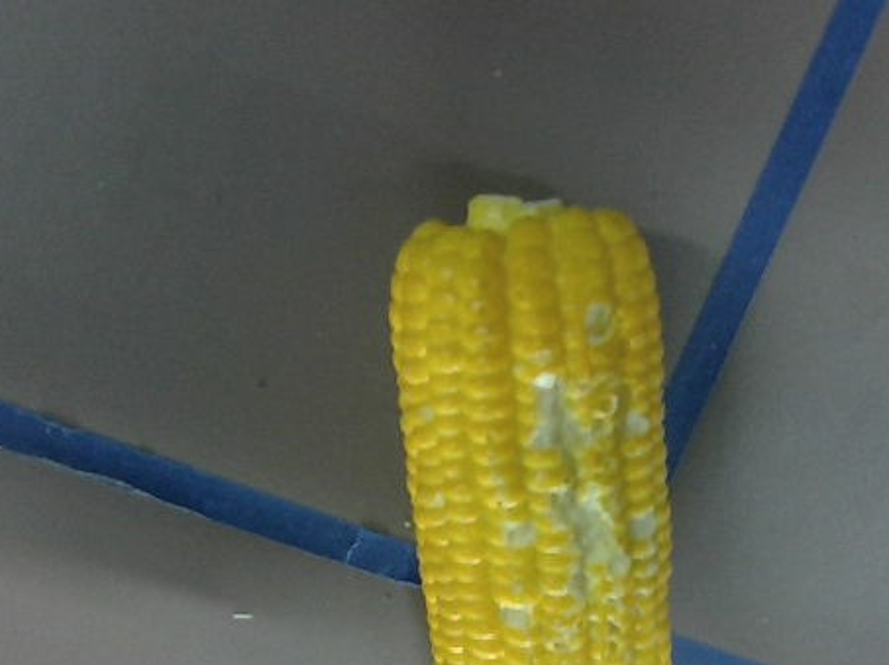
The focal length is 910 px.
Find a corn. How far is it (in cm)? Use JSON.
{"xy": [524, 306], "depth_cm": 15.6}
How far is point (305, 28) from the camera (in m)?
0.18
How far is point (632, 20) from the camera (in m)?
0.19
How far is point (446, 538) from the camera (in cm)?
17.2
